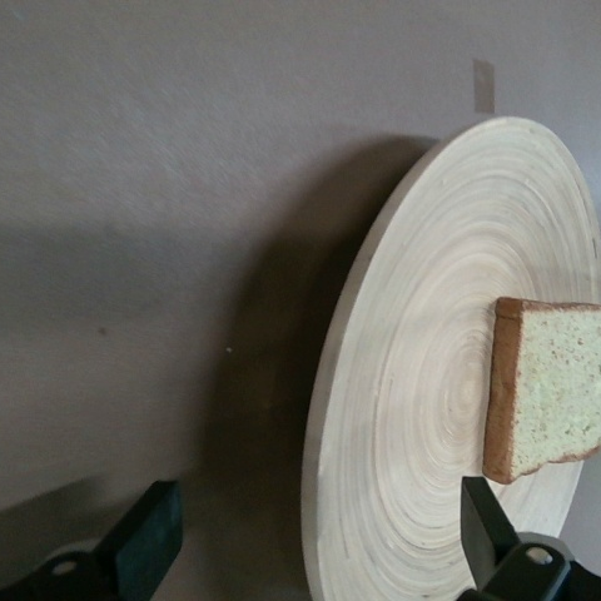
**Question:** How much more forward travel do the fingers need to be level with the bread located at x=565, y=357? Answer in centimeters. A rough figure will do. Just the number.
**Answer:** 16

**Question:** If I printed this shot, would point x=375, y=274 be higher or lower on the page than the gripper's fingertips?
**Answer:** higher

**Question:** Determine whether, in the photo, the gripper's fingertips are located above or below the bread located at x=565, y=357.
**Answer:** below

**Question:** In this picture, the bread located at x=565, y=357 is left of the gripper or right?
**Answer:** right

